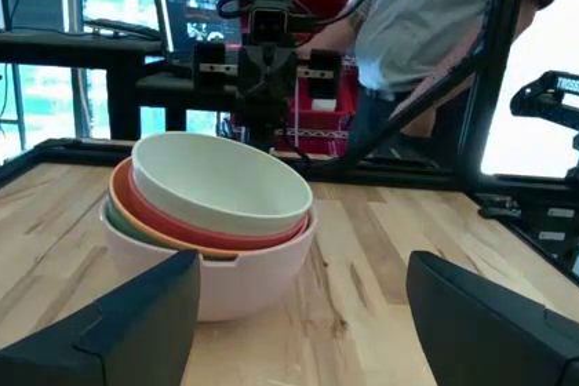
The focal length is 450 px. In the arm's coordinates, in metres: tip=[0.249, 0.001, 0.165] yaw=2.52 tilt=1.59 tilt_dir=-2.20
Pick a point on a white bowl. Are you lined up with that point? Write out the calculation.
White bowl: pixel (208, 179)
Going straight down, the gripper lands: below the image
Gap right in the image ≈ -0.054 m
Gap up in the image ≈ 0.296 m
Image right, in the arm's axes = (cos(yaw), sin(yaw)) = (cos(2.52), sin(2.52)) = (-0.813, 0.582)
Image up, in the arm's axes = (-sin(yaw), cos(yaw)) = (-0.582, -0.813)
Move = gap right * image right + gap up * image up = -0.054 * (-0.813, 0.582) + 0.296 * (-0.582, -0.813) = (-0.128, -0.272) m
Target = tip + move = (0.249, 0.001) + (-0.128, -0.272) = (0.121, -0.271) m
Distance to move = sqrt((-0.128)^2 + (-0.272)^2) = 0.301 m
Lined up (within 0.02 m)? 0.301 >= 0.02, so no
